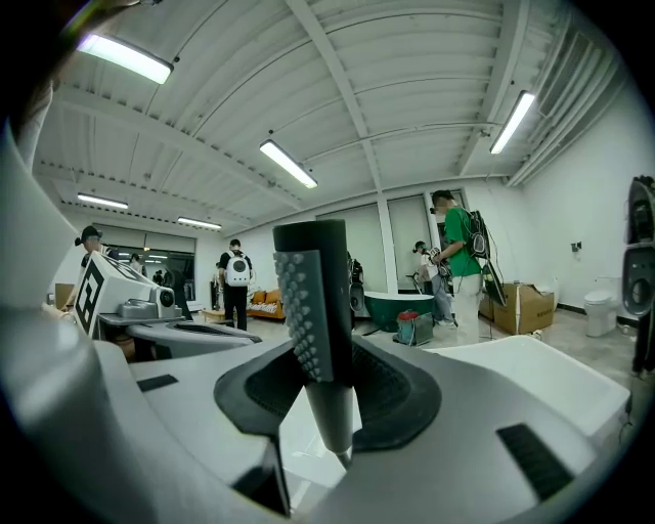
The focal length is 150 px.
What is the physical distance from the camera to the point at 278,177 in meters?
2.77

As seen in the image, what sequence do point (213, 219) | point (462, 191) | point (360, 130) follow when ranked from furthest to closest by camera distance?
point (213, 219), point (462, 191), point (360, 130)

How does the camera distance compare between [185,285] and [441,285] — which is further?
[185,285]

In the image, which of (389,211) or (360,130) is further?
(389,211)

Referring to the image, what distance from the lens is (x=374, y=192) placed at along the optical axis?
336.4cm

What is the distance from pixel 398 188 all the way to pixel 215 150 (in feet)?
11.77

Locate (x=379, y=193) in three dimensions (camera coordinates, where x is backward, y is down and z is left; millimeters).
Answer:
(-3312, -1540, -1163)

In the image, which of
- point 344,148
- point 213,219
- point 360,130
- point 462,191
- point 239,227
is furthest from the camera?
point 239,227

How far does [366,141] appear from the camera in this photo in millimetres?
1794

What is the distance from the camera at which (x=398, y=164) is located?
2.52 metres

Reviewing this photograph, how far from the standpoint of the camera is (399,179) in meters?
2.95

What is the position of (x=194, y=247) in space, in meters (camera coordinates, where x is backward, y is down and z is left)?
(-4.507, -0.480, 4.792)

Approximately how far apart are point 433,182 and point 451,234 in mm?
2545

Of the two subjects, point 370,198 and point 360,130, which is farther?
point 370,198

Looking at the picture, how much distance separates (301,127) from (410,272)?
10.866 feet

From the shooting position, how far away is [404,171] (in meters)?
2.74

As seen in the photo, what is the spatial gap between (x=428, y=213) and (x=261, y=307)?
453.0cm

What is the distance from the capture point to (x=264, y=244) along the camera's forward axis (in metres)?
4.67

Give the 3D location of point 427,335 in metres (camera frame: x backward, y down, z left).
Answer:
(-1.772, 1.015, -1.337)

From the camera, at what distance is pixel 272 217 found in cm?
433.9

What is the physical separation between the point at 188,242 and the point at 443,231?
25.016 ft

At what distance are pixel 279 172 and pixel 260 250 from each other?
2803 mm

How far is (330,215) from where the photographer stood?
12.736 ft
